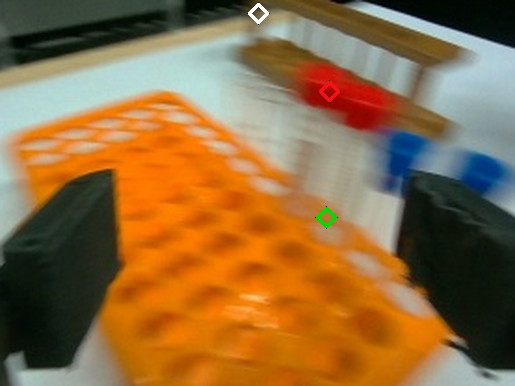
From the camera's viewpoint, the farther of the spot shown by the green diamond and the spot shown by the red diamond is the spot shown by the green diamond.
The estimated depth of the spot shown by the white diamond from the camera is 430 mm.
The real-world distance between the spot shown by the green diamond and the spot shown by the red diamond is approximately 57 mm.
